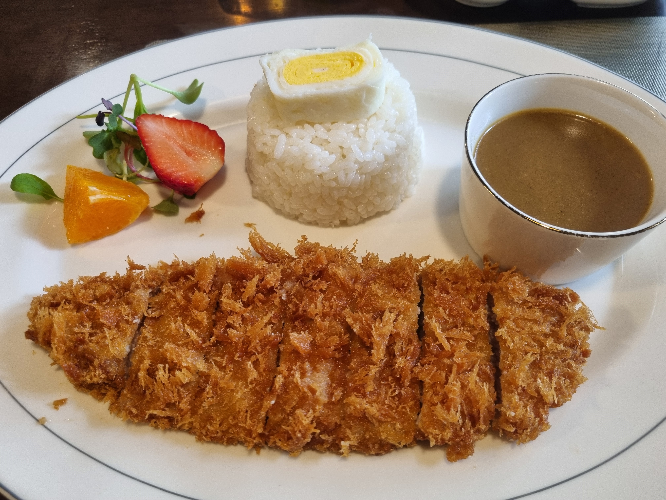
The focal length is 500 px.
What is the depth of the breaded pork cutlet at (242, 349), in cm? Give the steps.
Endpoints: (261, 257), (225, 443)
Physical span: about 7.2 cm
Span in the image = sqrt((261 - 225)^2 + (443 - 257)^2) = 189 px
Depth = focal length * physical span / span in the image = 500 * 7.2 / 189 = 19.0 cm
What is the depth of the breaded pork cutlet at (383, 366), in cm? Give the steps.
Endpoints: (377, 256), (370, 453)
Physical span: about 7.4 cm
Span in the image = sqrt((377 - 370)^2 + (453 - 256)^2) = 197 px
Depth = focal length * physical span / span in the image = 500 * 7.4 / 197 = 18.8 cm
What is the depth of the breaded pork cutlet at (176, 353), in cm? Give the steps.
Endpoints: (211, 254), (159, 427)
Physical span: about 7.0 cm
Span in the image = sqrt((211 - 159)^2 + (427 - 254)^2) = 181 px
Depth = focal length * physical span / span in the image = 500 * 7.0 / 181 = 19.3 cm
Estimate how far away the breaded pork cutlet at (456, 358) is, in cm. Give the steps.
Endpoints: (451, 261), (456, 461)
Physical span: about 7.4 cm
Span in the image = sqrt((456 - 451)^2 + (461 - 261)^2) = 200 px
Depth = focal length * physical span / span in the image = 500 * 7.4 / 200 = 18.5 cm
